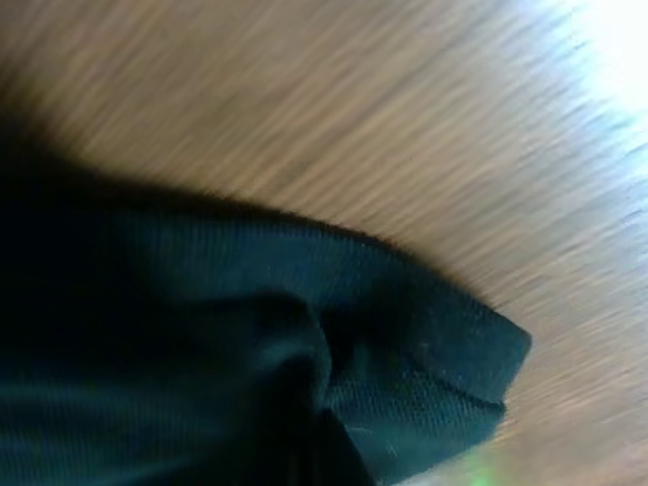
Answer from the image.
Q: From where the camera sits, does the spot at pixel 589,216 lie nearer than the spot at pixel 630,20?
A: no
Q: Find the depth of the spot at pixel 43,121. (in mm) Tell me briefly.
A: It's roughly 77 millimeters from the lens.
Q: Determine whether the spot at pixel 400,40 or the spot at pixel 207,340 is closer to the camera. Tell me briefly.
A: the spot at pixel 400,40
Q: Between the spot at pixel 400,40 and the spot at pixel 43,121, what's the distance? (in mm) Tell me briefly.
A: Roughly 52 millimeters.
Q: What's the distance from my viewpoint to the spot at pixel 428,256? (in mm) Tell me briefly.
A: 103 millimeters or so.
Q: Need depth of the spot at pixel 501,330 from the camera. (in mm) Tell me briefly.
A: 115 millimeters.
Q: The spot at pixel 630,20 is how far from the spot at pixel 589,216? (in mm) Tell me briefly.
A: Looks like 36 millimeters.
